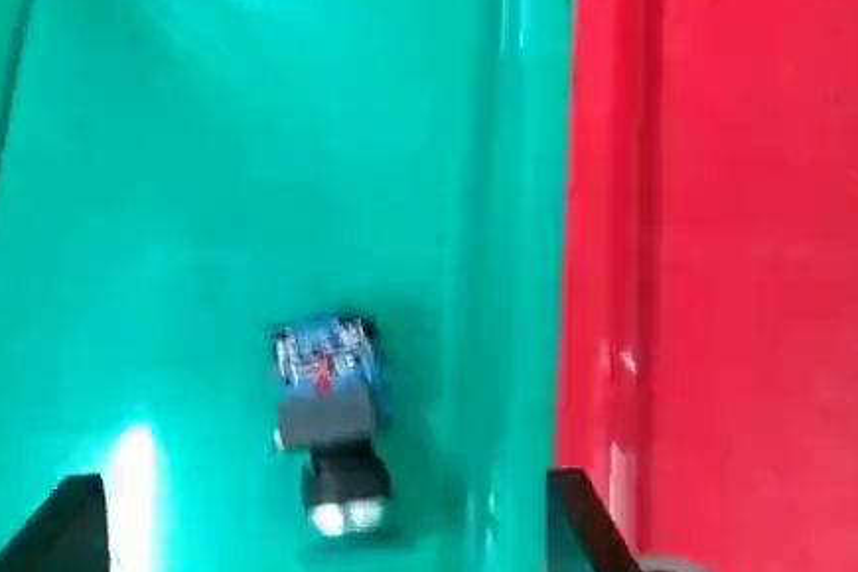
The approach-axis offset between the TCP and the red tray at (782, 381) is 9.1 centimeters.
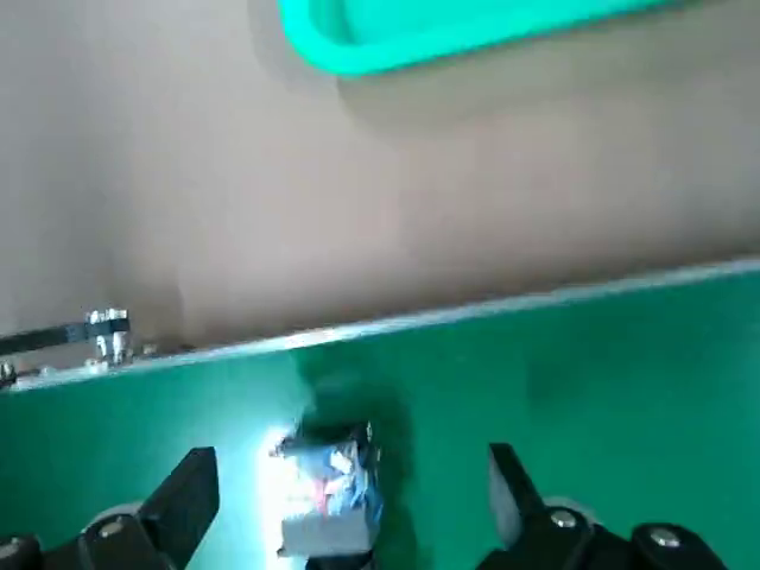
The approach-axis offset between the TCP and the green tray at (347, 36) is 11.2 centimeters.
